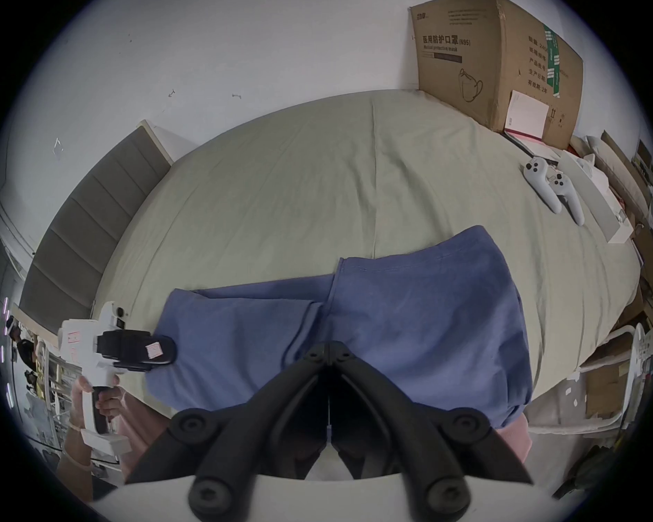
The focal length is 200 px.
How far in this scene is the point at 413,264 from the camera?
19.3 cm

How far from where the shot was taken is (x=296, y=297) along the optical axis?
0.21 m

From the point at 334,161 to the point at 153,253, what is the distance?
0.47 metres

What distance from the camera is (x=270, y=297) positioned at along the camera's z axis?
21.8cm

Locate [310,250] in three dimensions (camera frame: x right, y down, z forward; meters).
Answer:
(-0.021, -0.014, 0.249)

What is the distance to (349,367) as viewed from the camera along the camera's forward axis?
0.07 meters

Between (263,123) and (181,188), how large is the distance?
1.413 feet

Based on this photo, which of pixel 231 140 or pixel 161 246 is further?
pixel 231 140

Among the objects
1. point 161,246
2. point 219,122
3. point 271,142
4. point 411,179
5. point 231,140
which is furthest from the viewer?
point 219,122

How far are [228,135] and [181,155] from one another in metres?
0.47

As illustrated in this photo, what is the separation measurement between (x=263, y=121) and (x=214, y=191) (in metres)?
0.53

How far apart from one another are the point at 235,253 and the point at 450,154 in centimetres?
43.9

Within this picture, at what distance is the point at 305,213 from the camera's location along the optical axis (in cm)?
28.7

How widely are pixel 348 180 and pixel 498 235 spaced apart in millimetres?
246

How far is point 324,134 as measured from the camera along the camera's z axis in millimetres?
447

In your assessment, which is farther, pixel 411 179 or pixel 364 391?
pixel 411 179

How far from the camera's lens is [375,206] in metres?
0.27

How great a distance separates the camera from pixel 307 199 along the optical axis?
306 mm

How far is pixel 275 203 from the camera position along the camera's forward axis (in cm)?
32.0

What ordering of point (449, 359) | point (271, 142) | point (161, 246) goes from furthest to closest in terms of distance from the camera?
point (271, 142)
point (161, 246)
point (449, 359)

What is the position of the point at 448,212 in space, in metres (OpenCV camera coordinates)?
(0.167, -0.067, 0.234)

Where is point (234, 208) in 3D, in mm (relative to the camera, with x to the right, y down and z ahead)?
(-176, -100, 346)

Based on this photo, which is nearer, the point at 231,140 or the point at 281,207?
the point at 281,207
